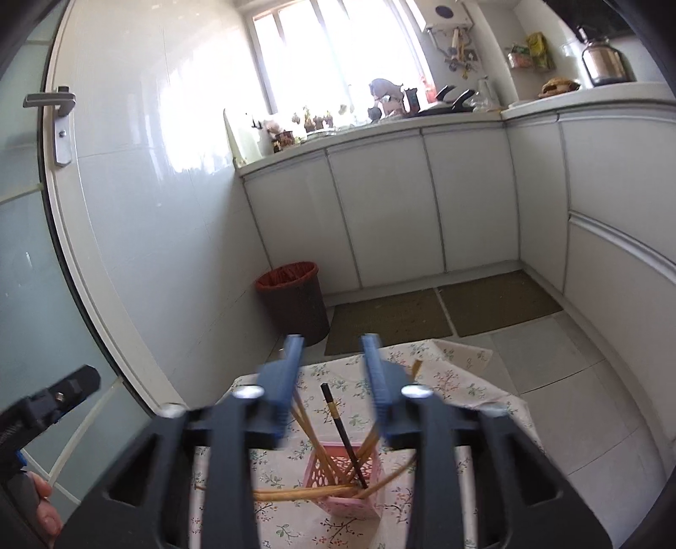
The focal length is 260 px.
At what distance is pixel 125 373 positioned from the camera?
32.3 centimetres

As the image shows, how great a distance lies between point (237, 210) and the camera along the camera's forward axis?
1012 mm

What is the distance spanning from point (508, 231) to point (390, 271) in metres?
0.601

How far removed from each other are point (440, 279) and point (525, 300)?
16.59 inches

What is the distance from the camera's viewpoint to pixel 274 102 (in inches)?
57.17

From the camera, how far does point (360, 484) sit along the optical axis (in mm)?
218

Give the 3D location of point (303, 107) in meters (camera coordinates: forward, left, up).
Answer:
(1.406, 0.190, 1.109)

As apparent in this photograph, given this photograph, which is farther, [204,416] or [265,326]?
[265,326]

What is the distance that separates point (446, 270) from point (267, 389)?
1169 millimetres

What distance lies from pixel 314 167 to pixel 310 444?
0.974 m

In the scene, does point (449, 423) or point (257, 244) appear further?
point (257, 244)

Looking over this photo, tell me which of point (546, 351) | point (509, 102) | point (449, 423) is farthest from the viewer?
point (509, 102)

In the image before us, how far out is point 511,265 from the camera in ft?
3.467

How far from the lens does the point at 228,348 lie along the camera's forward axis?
0.811 meters

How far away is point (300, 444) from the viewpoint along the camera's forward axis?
14.09 inches

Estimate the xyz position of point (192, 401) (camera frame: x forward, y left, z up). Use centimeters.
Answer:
(58.5, 38.9, -33.6)

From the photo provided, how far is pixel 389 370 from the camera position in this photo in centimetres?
9.4

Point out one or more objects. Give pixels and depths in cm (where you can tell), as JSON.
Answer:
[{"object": "wooden chopsticks", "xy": [304, 492]}, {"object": "glass door", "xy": [25, 253]}, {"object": "holder", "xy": [352, 502], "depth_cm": 17.8}, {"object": "black chopstick", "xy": [342, 435]}]
